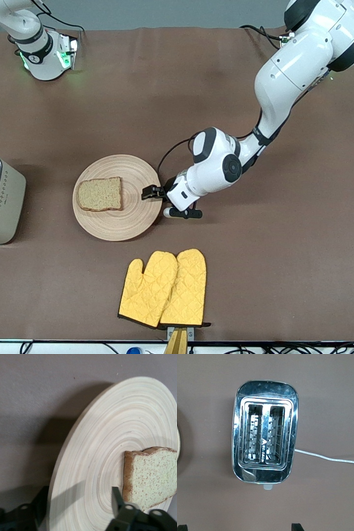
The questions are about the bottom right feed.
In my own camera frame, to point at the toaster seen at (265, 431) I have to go up.
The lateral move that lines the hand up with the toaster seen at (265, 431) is 46 mm right.
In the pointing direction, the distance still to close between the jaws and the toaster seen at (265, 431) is 272 mm.
